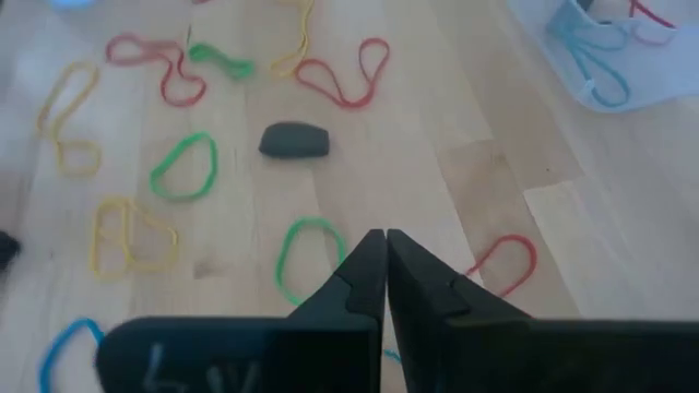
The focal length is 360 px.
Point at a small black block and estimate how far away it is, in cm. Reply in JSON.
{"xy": [295, 140], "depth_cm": 26.6}
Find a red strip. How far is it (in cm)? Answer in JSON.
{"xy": [154, 48], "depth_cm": 35.5}
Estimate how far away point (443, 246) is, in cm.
23.6
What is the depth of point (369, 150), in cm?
27.5
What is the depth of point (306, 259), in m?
0.241
